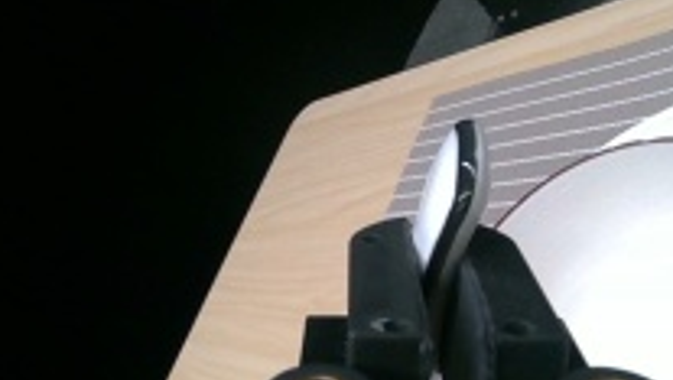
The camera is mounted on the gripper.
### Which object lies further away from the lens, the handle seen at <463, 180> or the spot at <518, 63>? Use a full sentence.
Between the handle seen at <463, 180> and the spot at <518, 63>, the more distant from the lens is the spot at <518, 63>.

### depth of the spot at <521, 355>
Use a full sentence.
The camera is separated from the spot at <521, 355> by 7.3 cm.

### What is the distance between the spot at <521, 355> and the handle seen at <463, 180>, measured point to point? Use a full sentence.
In the real scene, the spot at <521, 355> and the handle seen at <463, 180> are separated by 2.8 cm, point to point.

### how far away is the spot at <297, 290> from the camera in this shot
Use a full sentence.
Measured from the camera, the spot at <297, 290> is 45.4 cm away.

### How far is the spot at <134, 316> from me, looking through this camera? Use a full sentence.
From the viewpoint of this photo, the spot at <134, 316> is 108.6 cm away.

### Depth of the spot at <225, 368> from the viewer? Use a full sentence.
The spot at <225, 368> appears at a camera distance of 47.2 cm.

